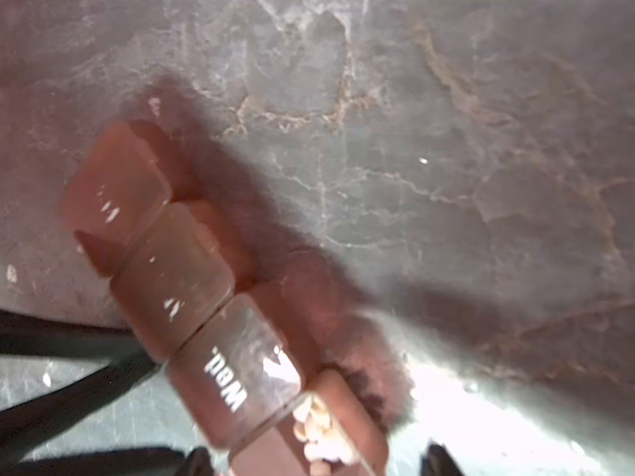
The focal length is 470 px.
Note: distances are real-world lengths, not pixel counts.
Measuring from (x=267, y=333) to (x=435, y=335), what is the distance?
0.044 m

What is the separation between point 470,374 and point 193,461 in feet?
0.232

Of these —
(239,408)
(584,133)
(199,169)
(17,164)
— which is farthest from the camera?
(17,164)

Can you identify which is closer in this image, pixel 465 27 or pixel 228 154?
pixel 465 27

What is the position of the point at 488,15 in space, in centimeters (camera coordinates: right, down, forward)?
(3.9, -4.8, 10.6)

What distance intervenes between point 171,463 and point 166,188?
0.066 meters

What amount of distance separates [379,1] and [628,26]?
54 millimetres

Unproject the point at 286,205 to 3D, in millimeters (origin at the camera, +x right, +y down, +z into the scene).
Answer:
(-9, -9, 136)

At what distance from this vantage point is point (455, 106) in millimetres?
113

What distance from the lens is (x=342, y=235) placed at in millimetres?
131

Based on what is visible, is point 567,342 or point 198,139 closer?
point 567,342

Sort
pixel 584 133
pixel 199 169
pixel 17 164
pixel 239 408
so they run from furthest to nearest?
pixel 17 164
pixel 199 169
pixel 239 408
pixel 584 133

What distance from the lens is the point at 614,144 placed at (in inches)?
3.98

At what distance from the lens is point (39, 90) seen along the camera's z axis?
17.2cm

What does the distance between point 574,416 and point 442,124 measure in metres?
0.072

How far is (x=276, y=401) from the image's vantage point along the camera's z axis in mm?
123

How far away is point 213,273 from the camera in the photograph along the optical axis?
0.407 ft

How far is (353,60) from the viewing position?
0.121 meters

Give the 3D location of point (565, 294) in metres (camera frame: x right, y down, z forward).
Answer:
(0.057, 0.012, 0.111)

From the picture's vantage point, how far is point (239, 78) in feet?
0.445

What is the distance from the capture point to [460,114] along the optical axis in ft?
0.369

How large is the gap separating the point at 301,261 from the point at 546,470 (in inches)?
3.10

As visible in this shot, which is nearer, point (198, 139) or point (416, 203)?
point (416, 203)
